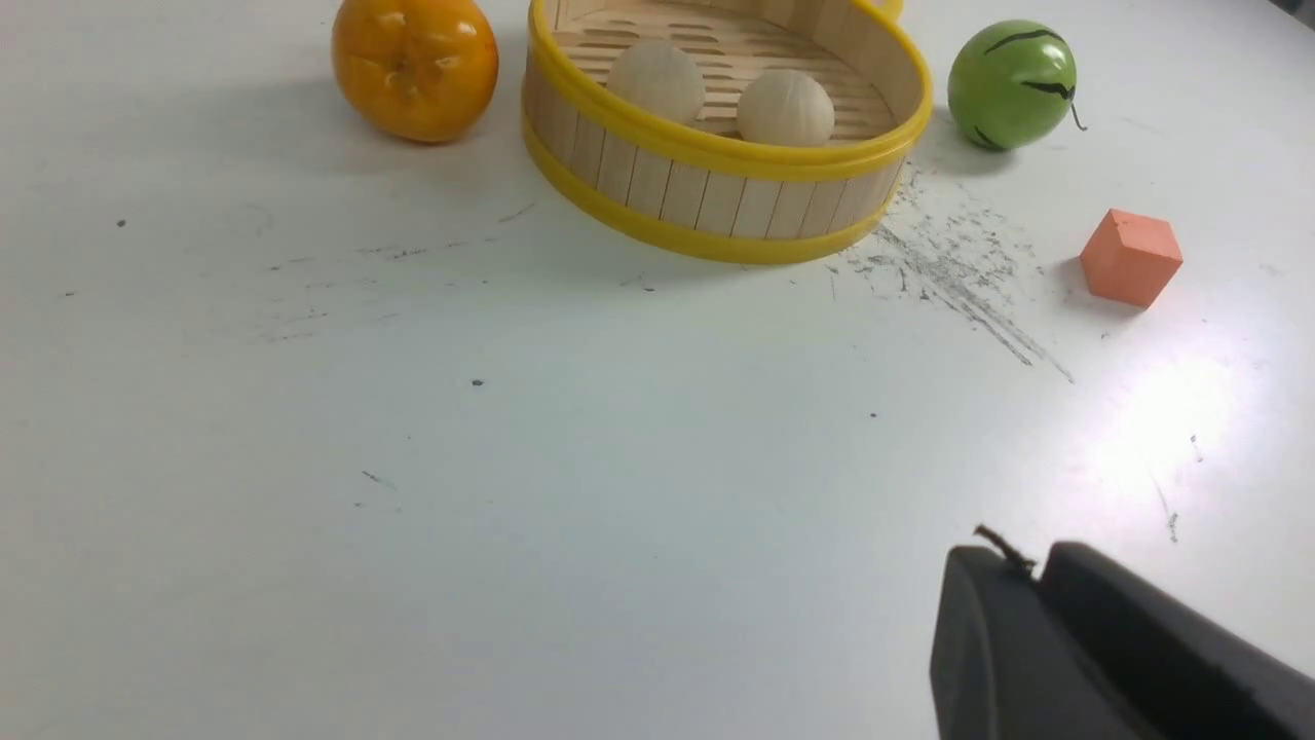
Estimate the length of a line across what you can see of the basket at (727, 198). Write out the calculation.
True span ≈ 20.9 cm
Opposite edges: (523, 132), (922, 132)
Span in pixels = 922 - 523 = 399 px
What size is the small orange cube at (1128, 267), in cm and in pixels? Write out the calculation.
True span ≈ 4.7 cm
Opposite edges: (1120, 300), (1142, 216)
Span in pixels = sqrt((1142 - 1120)^2 + (300 - 216)^2) = 87 px
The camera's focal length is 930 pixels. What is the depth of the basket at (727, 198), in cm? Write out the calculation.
Depth = focal length * true span / span in pixels = 930 * 20.9 / 399 = 48.7 cm
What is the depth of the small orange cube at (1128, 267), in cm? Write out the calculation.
Depth = focal length * true span / span in pixels = 930 * 4.7 / 87 = 50.2 cm
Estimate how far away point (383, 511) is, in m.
0.341
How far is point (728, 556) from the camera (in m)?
0.355
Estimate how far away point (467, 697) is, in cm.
30.1
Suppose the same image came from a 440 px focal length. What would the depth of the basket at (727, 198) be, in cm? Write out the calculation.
Depth = focal length * true span / span in pixels = 440 * 20.9 / 399 = 23.0 cm
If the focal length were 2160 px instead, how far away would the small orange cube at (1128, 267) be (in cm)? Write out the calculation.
Depth = focal length * true span / span in pixels = 2160 * 4.7 / 87 = 116.7 cm
